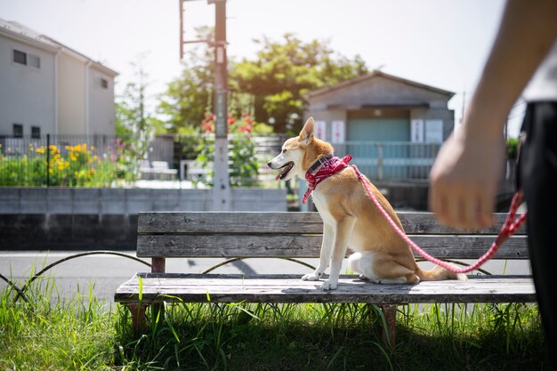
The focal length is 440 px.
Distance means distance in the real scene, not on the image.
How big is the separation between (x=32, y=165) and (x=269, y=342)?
10.1 meters

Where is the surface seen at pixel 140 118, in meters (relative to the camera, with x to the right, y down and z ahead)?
(-11.90, -5.74, 37.75)

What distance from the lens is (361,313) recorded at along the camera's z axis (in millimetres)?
3359

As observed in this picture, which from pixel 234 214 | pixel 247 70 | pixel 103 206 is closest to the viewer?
pixel 234 214

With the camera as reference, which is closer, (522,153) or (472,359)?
(522,153)

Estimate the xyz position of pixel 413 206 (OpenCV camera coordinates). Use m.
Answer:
(4.57, 0.72, 14.89)

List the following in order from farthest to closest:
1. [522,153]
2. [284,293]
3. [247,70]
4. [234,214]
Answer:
[247,70] → [234,214] → [284,293] → [522,153]

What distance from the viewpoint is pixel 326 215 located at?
131 inches

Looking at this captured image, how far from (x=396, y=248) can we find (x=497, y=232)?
3.93 feet

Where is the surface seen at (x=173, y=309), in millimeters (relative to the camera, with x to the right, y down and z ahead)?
(-790, 926, 3289)

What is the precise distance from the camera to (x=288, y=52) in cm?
3619

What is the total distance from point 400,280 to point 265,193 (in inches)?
300

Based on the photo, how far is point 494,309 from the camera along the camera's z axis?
11.7 feet

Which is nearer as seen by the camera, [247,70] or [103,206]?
[103,206]

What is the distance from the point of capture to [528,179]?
861mm

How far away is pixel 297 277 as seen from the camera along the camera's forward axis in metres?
3.66

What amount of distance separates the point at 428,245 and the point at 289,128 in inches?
1232

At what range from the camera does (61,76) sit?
20.7m

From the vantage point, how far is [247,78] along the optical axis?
34219 millimetres

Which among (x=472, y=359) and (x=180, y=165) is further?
(x=180, y=165)

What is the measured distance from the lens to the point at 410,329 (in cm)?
333

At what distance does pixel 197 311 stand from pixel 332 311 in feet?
3.37

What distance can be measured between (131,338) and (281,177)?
169 centimetres
